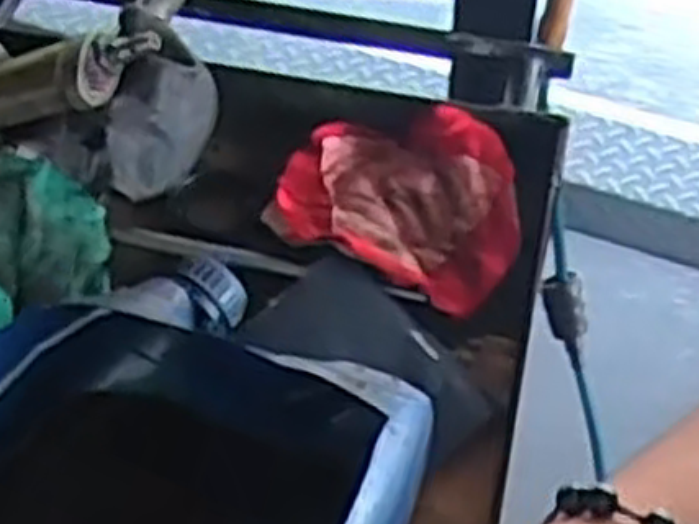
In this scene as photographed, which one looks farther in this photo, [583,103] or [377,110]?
[583,103]

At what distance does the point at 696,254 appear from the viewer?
5.561 ft

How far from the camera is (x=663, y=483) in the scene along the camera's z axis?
0.282 m

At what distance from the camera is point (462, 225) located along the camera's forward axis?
0.751 metres

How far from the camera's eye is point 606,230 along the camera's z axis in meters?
1.715

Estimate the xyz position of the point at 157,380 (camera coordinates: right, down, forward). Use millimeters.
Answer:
(-105, 65, 679)

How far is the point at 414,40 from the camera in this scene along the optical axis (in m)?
0.850

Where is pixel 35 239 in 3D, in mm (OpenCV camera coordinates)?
(-182, -13, 711)

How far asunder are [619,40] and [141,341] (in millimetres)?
1446

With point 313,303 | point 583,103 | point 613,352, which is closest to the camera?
point 313,303

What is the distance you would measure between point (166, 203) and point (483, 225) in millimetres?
199

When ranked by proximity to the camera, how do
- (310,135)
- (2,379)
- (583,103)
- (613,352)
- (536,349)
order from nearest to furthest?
1. (2,379)
2. (310,135)
3. (536,349)
4. (613,352)
5. (583,103)

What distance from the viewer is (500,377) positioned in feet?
2.263

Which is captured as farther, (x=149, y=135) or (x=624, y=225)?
(x=624, y=225)

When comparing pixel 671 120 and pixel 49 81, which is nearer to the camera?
pixel 49 81

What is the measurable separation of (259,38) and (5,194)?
9.46 inches

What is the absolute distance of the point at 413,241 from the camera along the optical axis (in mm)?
746

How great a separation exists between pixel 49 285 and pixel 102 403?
7.5 centimetres

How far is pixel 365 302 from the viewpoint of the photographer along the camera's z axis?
71.2cm

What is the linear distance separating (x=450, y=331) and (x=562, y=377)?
49.6cm

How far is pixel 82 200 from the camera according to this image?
0.733 metres

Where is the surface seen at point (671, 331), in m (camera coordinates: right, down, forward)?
(0.439, 0.094, 1.650)

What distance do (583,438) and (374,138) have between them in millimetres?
504
